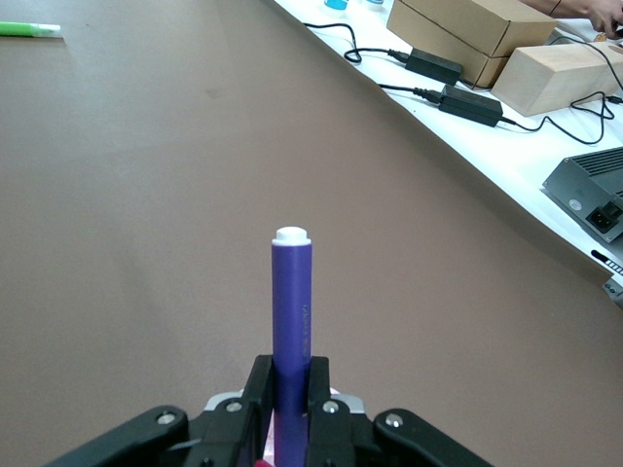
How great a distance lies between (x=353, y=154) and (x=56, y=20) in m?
0.48

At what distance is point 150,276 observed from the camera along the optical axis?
0.31 metres

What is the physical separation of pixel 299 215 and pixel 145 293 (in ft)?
0.54

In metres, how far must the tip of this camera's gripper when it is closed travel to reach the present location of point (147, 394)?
0.14

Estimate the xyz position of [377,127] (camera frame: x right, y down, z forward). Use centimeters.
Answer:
(8.9, -15.6, 53.7)

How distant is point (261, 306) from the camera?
1.030ft

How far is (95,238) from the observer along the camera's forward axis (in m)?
0.32

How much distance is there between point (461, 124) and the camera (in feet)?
2.05

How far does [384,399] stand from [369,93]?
473mm

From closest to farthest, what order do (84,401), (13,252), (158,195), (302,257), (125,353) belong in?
(302,257), (84,401), (125,353), (13,252), (158,195)

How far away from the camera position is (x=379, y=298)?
1.130 feet

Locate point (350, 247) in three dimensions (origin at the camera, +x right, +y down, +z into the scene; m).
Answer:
(0.036, 0.010, 0.378)

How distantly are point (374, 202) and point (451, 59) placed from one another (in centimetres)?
49.7

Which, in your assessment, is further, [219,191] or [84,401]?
[219,191]

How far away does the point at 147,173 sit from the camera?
385 mm

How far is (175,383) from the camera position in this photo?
10.30 inches

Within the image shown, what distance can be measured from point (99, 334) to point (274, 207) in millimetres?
194

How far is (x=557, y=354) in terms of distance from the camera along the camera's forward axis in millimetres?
344

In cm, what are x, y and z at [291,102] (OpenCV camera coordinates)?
(-3.2, -19.1, 53.2)

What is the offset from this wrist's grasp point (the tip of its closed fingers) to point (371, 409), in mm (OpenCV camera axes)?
(52, 64, 113)

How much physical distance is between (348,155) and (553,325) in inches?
11.49

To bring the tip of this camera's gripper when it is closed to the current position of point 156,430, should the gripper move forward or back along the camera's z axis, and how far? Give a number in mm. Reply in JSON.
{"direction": "back", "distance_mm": 60}

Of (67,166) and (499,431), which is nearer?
(499,431)

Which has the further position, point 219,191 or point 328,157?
point 328,157

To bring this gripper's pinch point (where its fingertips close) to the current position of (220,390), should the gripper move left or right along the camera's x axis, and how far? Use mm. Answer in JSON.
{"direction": "left", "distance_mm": 56}

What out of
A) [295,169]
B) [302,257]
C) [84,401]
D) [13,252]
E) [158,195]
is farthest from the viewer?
[295,169]

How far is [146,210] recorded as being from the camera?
355 mm
